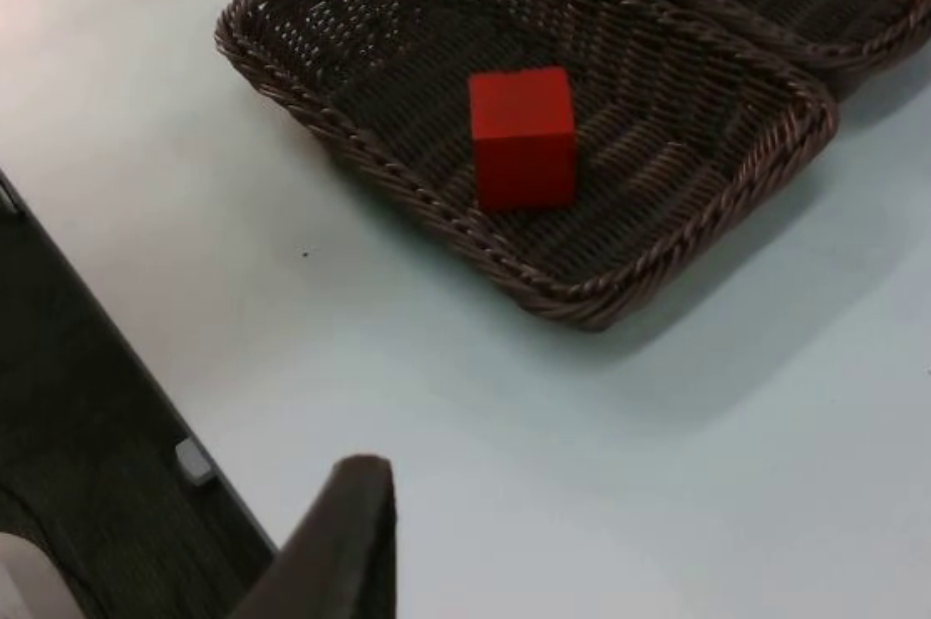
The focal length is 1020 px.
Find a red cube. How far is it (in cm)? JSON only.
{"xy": [519, 109], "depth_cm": 49.1}
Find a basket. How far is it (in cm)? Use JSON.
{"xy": [367, 37], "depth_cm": 60.8}
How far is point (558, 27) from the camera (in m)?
0.585
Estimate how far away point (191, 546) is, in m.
1.213
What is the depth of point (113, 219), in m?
0.540
